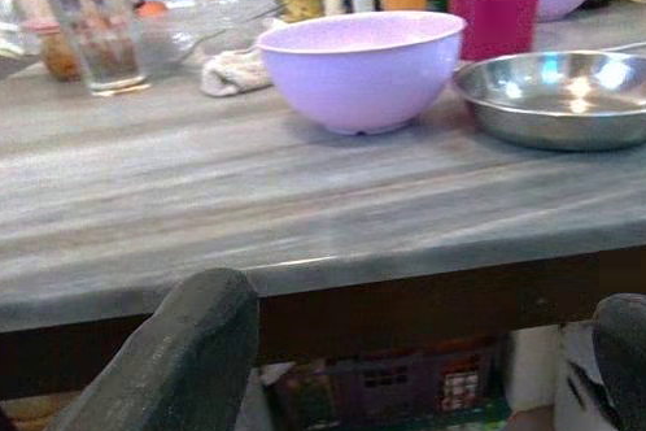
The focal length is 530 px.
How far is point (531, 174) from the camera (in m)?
0.300
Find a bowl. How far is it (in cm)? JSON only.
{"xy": [359, 66], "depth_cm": 30.9}
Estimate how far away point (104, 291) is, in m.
0.235
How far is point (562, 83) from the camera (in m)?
0.387
